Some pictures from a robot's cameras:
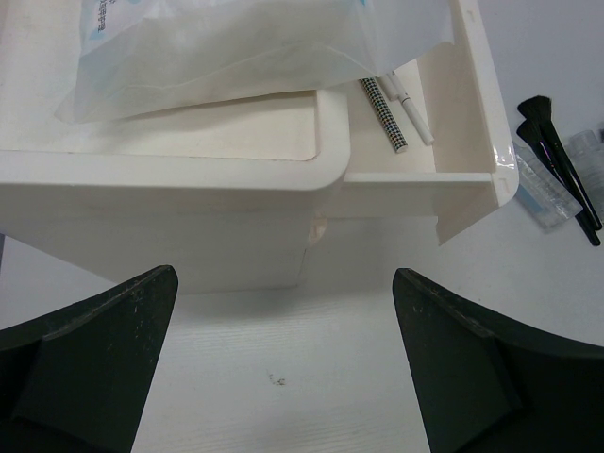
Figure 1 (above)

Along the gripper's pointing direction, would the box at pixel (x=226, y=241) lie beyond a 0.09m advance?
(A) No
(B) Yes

A

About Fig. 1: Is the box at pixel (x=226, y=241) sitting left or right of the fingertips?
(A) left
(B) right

A

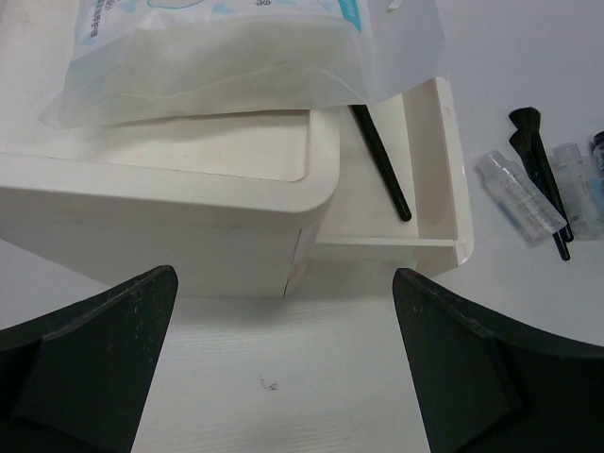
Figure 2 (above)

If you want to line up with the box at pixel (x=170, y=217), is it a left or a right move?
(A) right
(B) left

B

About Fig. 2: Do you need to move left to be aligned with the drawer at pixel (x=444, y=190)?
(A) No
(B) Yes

A

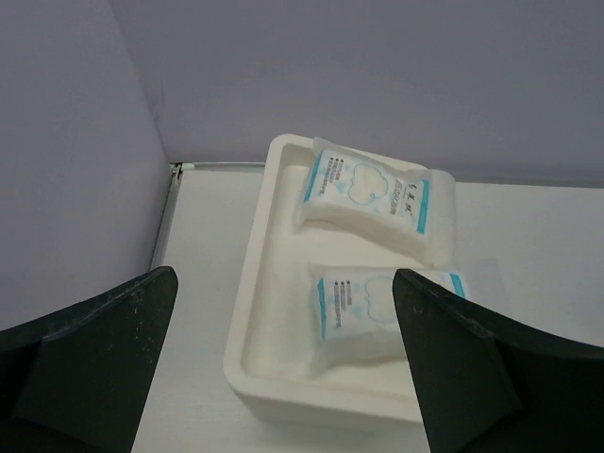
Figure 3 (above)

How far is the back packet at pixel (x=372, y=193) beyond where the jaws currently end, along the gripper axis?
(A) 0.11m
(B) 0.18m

B

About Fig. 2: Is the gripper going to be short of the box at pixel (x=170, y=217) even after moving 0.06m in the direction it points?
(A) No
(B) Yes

A

